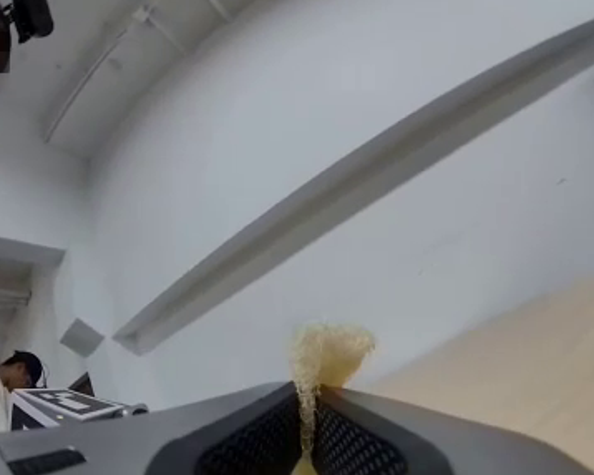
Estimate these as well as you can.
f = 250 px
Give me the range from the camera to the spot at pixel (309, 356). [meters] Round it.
The camera is 0.10 meters from the spot at pixel (309, 356).
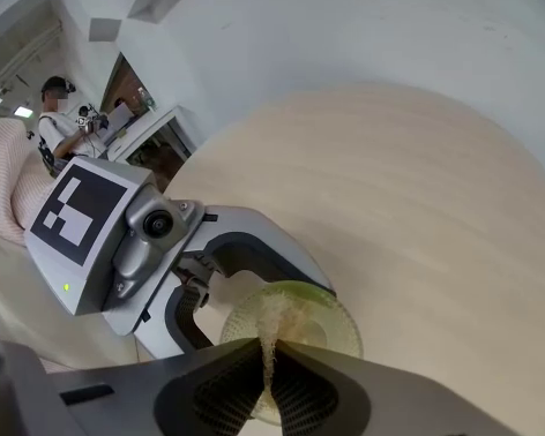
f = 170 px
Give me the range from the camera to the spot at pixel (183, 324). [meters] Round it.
The camera is 0.09 meters from the spot at pixel (183, 324).
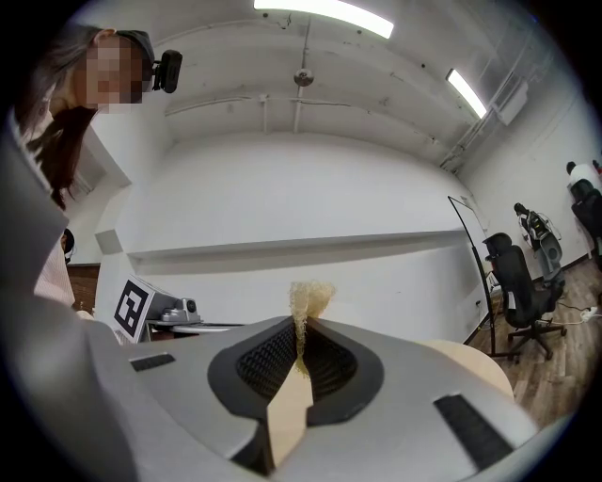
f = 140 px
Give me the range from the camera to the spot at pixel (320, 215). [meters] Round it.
The camera is 1.06 meters from the spot at pixel (320, 215).
